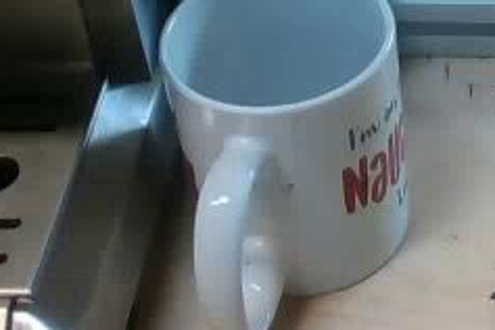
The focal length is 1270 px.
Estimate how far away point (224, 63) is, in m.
0.464
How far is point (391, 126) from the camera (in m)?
0.440
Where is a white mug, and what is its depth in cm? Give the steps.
Pixel: (278, 57)
Opposite edges: (190, 162), (402, 129)
Span in pixels = √((402 − 190)² + (162 − 129)²) = 215 px
Real span ≈ 7.4 cm
Distance from the camera = focal length × real span / span in pixels = 1270 × 7.4 / 215 = 43.7 cm
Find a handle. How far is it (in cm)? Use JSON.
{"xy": [237, 257], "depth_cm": 40.3}
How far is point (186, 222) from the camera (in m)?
0.501
